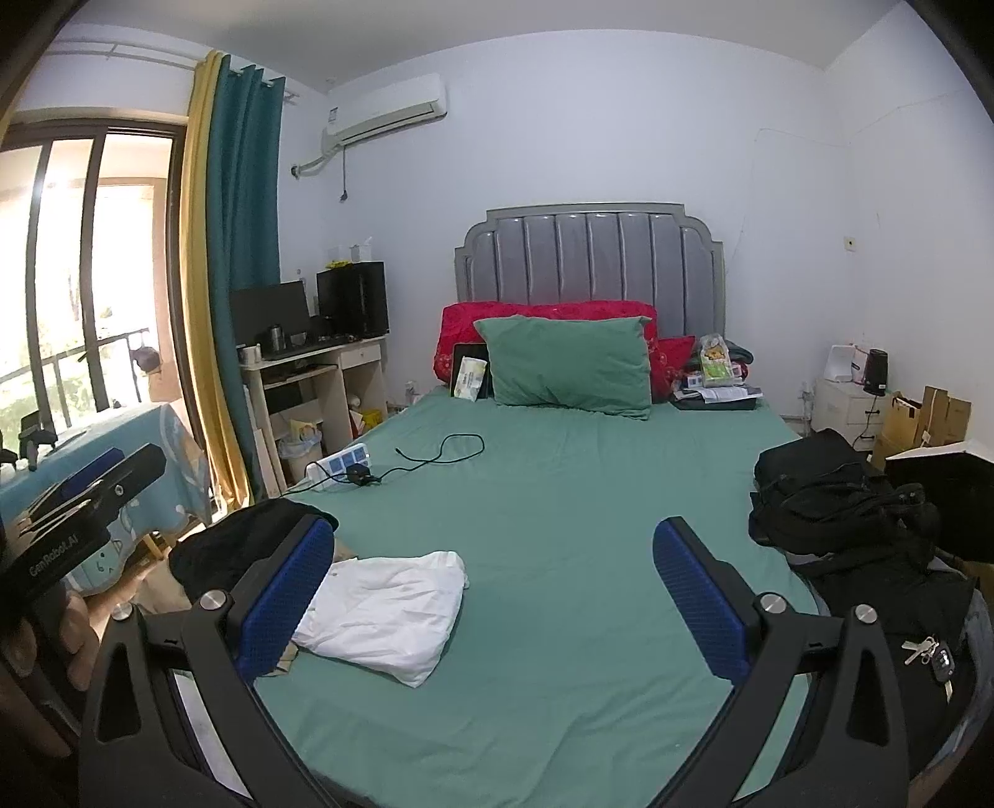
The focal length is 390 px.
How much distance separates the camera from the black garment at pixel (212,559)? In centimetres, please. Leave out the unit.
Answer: 49.1
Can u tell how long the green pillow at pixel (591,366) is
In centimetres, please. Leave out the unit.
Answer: 62.2
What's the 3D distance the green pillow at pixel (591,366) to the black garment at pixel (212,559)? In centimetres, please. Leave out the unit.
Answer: 127.3
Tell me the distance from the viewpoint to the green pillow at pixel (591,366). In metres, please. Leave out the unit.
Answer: 1.357
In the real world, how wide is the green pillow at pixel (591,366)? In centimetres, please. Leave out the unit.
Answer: 32.5
